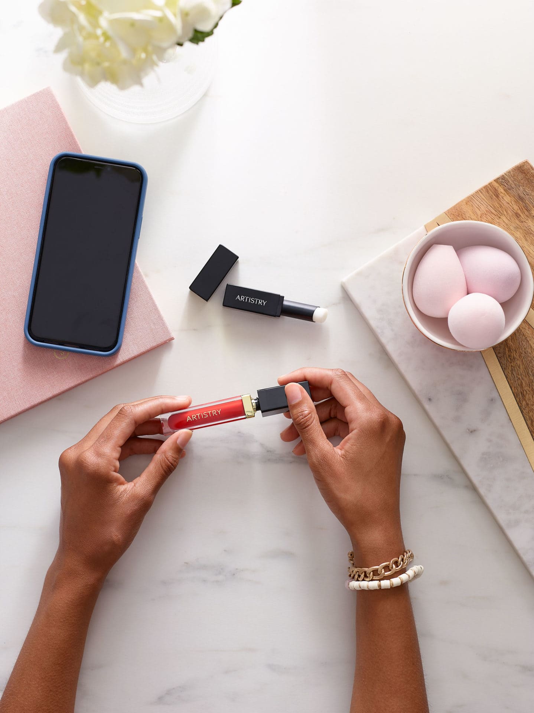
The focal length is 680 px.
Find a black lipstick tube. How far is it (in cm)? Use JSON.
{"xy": [271, 304], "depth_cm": 53.2}
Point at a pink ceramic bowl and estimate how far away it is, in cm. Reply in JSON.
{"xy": [458, 241], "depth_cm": 49.3}
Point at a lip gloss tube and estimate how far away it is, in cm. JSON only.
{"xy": [228, 410], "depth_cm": 50.2}
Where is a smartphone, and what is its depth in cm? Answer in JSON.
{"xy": [85, 254], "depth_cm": 52.4}
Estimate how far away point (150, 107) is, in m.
0.525
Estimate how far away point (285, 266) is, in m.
0.544
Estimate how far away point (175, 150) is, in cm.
54.1
